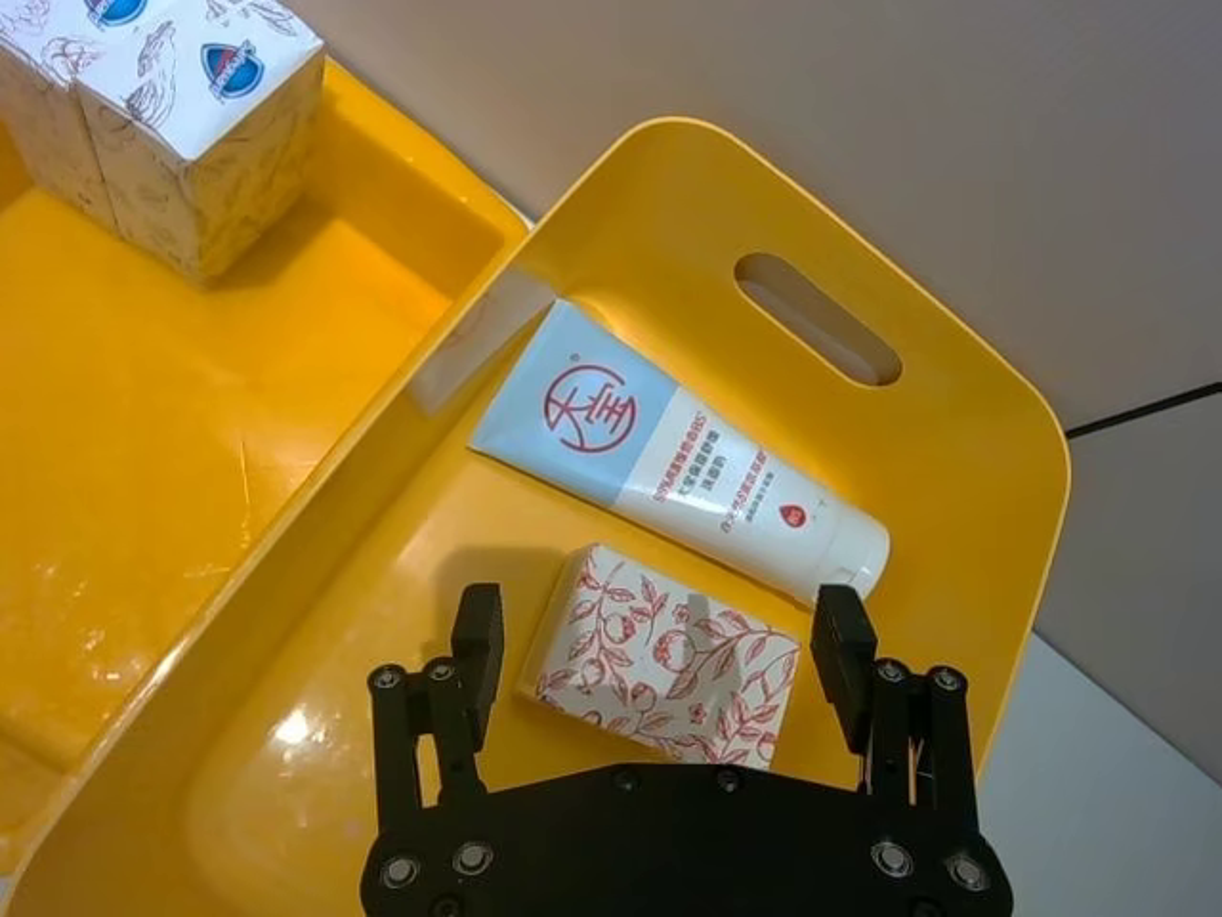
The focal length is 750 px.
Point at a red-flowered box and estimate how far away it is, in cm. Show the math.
Pixel: (659, 660)
Edge pixels: (635, 740), (702, 594)
Size in the image = √((702 − 635)² + (740 − 594)²) = 161 px
Actual size ≈ 6.0 cm
Distance from the camera = focal length × actual size / size in the image = 750 × 6.0 / 161 = 28.0 cm
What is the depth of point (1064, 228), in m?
0.217
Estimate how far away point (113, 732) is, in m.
0.157
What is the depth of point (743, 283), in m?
0.310
